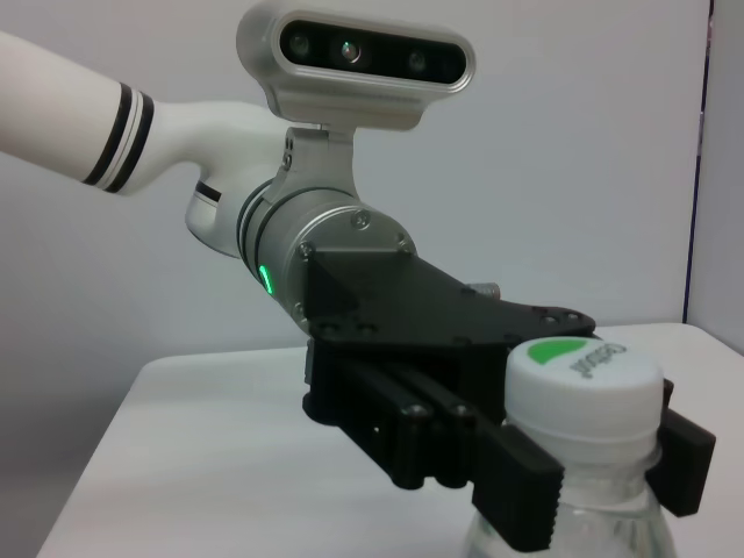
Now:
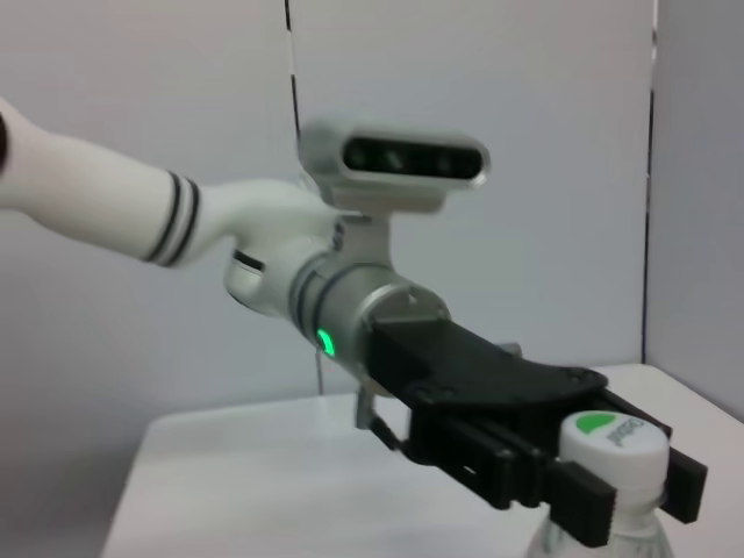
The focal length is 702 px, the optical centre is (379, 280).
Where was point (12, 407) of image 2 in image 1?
[1, 344]
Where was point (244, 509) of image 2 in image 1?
[225, 463]
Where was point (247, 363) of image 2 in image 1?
[248, 308]
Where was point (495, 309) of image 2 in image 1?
[520, 260]
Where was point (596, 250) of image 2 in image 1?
[637, 197]
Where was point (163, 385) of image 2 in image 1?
[159, 327]
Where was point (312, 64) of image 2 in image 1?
out of view
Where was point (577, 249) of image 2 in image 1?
[614, 195]
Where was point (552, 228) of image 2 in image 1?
[588, 171]
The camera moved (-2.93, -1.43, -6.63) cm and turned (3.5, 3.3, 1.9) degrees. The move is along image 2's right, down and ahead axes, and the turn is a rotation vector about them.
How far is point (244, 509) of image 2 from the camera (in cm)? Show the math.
In image 1: (225, 463)
Lens distortion: small
Corrected for the turn = (225, 463) rotated by (-3.5, -3.3, -1.9) degrees = (186, 519)
Parallax in x = 186 - 244 = -58 px
Pixels from centre = 186 - 379 = -193 px
Depth = (focal length · move right - pixels from centre · move ahead) / parallax = (702 · (-2.93) - (-193) · (-6.63)) / (-58) = (-2056.86 - 1279.59) / (-58) = -3336.45 / (-58) = 57.5 cm
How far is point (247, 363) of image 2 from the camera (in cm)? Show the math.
In image 1: (248, 308)
Lens distortion: small
Corrected for the turn = (248, 308) rotated by (-3.5, -3.3, -1.9) degrees = (207, 357)
Parallax in x = 207 - 247 = -40 px
Pixels from centre = 207 - 379 = -172 px
Depth = (focal length · move right - pixels from centre · move ahead) / parallax = (702 · (-2.93) - (-172) · (-6.63)) / (-40) = (-2056.86 - 1140.36) / (-40) = -3197.22 / (-40) = 79.9 cm
